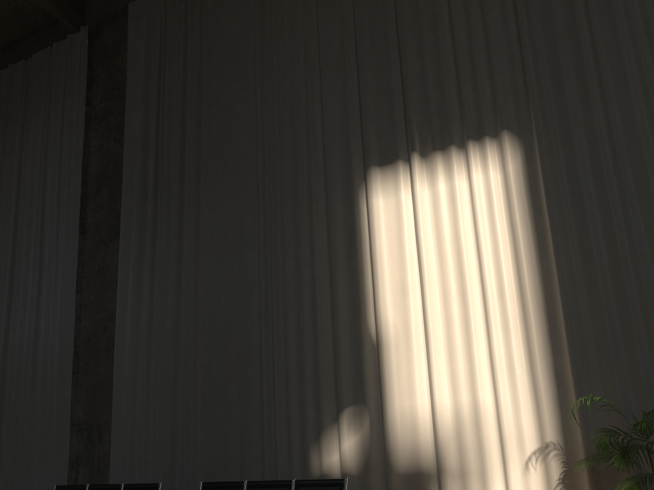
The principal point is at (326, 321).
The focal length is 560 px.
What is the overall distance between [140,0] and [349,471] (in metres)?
8.48

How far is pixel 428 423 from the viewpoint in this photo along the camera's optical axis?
19.8ft

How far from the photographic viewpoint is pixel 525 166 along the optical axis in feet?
19.9

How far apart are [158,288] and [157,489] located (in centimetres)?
289

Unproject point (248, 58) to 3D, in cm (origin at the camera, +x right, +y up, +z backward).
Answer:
(-113, 380, -811)

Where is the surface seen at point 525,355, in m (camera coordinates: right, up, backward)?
(2.02, -0.36, -5.71)

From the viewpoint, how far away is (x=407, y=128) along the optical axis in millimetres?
6793

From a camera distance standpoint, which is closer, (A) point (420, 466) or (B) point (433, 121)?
(A) point (420, 466)

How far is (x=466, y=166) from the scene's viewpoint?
639 centimetres

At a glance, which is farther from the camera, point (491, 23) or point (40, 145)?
point (40, 145)

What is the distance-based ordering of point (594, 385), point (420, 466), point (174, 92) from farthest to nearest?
1. point (174, 92)
2. point (420, 466)
3. point (594, 385)

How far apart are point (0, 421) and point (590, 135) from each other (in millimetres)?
9389

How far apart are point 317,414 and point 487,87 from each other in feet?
14.0

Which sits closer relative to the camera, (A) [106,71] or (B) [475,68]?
(B) [475,68]

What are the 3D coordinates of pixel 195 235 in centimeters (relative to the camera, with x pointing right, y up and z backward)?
(-186, 120, -792)

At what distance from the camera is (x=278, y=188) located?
7494 millimetres

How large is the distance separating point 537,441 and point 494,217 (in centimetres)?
238

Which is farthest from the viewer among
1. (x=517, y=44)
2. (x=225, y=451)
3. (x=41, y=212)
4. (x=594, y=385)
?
(x=41, y=212)

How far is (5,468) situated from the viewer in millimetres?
8954

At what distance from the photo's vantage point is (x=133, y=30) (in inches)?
370

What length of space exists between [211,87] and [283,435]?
5.27 meters

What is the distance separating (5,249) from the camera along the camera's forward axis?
32.7ft

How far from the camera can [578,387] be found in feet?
17.5
